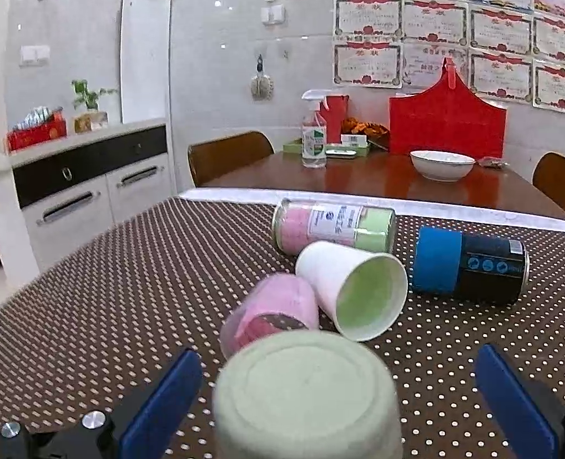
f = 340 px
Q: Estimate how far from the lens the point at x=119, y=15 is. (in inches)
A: 58.6
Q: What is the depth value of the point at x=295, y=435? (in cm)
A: 7.8
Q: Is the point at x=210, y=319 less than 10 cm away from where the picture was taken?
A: no
